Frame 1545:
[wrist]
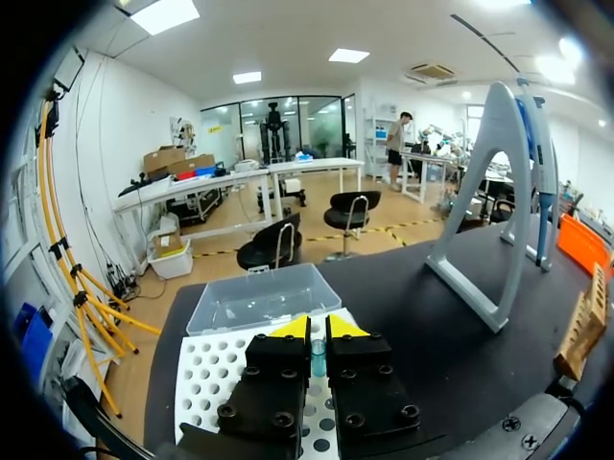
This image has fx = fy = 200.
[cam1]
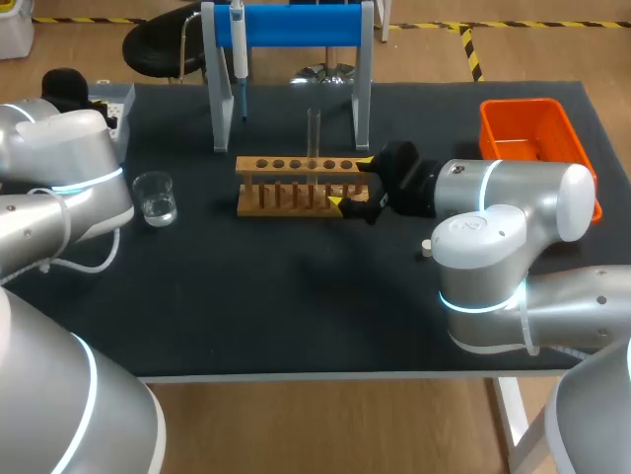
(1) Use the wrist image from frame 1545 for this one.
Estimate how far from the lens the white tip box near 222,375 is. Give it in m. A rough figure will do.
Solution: That's 0.1 m.
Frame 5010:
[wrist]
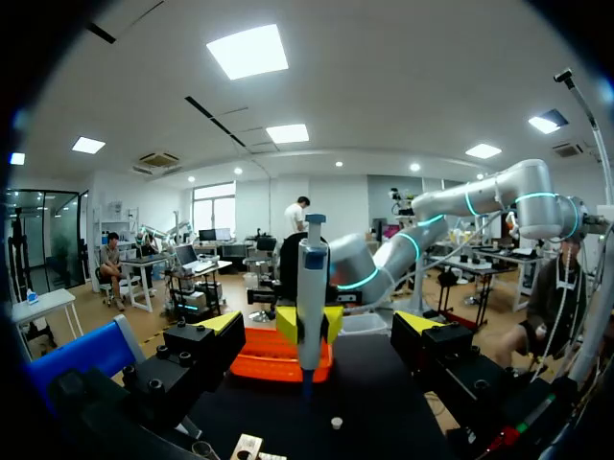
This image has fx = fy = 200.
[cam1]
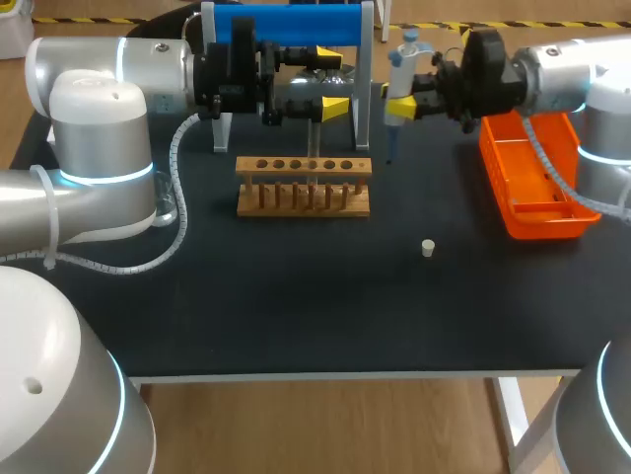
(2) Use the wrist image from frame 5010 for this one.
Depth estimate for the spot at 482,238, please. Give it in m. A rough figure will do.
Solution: 3.6 m, roughly.
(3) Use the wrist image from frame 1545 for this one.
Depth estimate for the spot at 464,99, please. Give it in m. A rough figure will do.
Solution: 3.4 m, roughly.
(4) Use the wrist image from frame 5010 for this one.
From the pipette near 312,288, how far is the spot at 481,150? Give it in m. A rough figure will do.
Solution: Estimated: 4.4 m.
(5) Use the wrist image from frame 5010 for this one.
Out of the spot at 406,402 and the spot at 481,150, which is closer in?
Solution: The closer one is the spot at 406,402.
